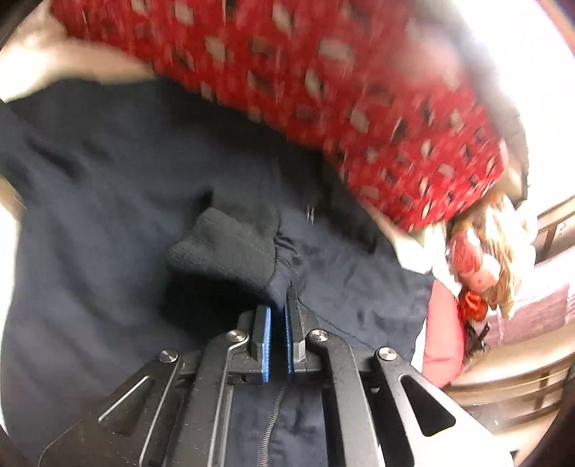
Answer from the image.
Input: From where this photo was taken, how far away is the point at (377, 115)?
Output: Roughly 26.5 centimetres
Input: Say the depth of the point at (263, 278).
Output: Roughly 10.7 centimetres
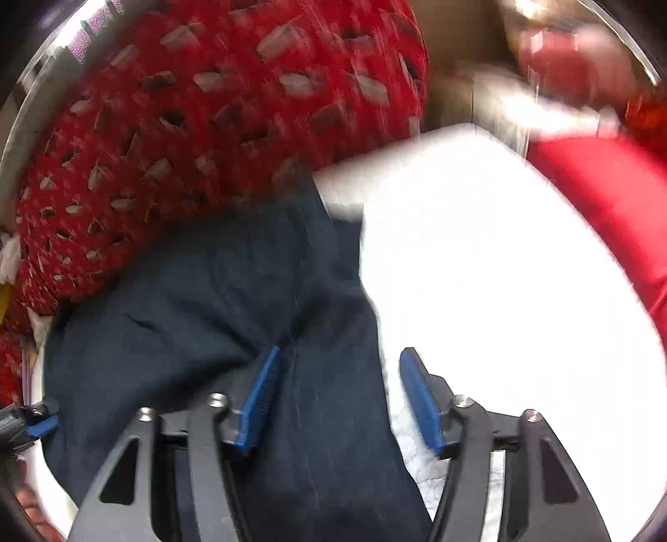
Input: From where this photo was taken, how far away is the point at (126, 256)?
Output: Roughly 30.5 centimetres
Input: Say the depth of the point at (374, 282).
Output: Roughly 14.2 centimetres
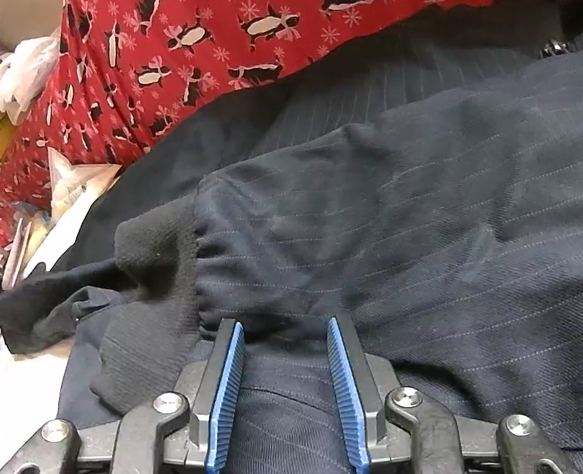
Input: From where this photo was taken, how far away is the point at (72, 180)?
Output: Roughly 55.4 centimetres
Input: Say the depth of the point at (315, 80).
Output: Roughly 21.3 centimetres
